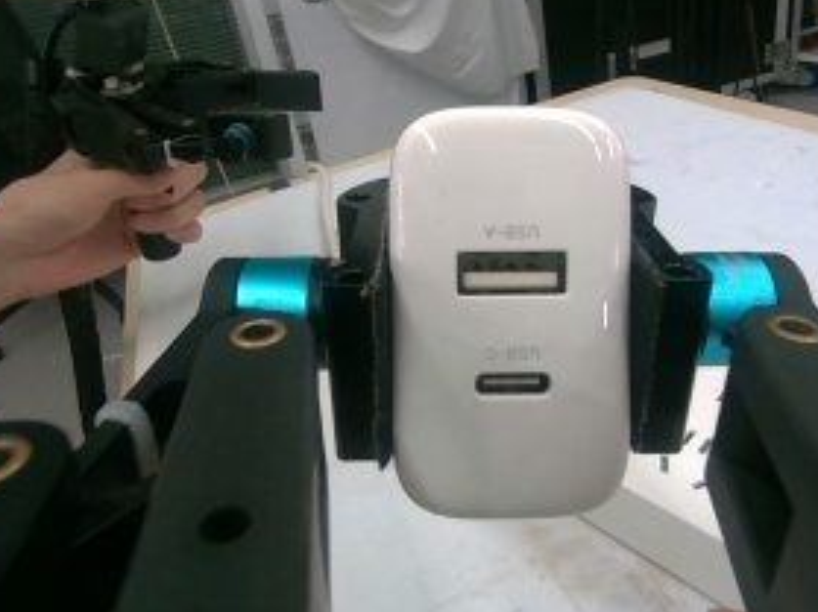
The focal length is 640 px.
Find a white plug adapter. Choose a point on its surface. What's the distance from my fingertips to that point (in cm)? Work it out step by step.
Where the fingertips would meet: pixel (490, 302), depth: about 11.2 cm
White plug adapter: pixel (511, 174), depth: about 8.5 cm
Forward = object depth - fingertip depth = 8.5 - 11.2 = -2.7 cm
Right of the fingertips: about 0.1 cm
Down from the fingertips: about -1.9 cm
Straight-line distance = sqrt(forward^2 + right^2 + down^2) = sqrt((-2.7)^2 + 0.1^2 + (-1.9)^2) = 3.3 cm
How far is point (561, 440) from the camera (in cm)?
9.0
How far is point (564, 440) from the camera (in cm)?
9.0
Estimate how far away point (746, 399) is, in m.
0.07
